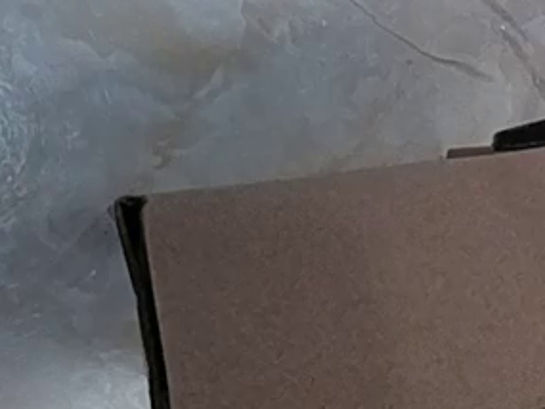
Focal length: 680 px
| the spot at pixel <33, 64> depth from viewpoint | 203 mm |
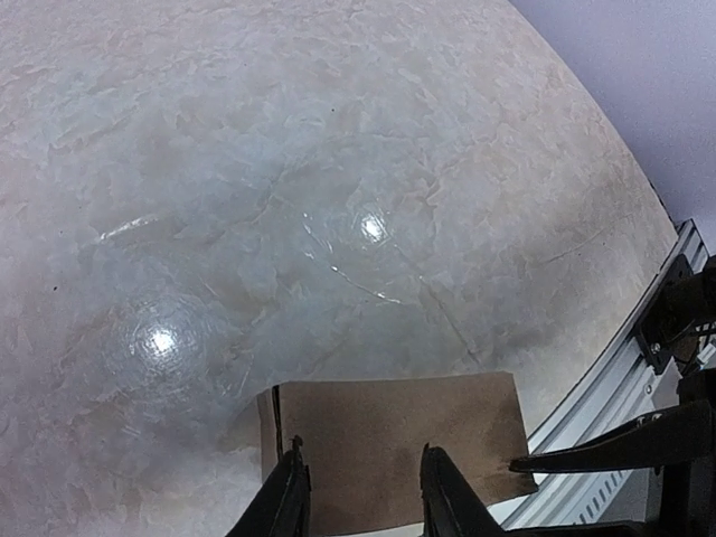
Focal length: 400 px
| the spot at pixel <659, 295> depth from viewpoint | 372 mm |
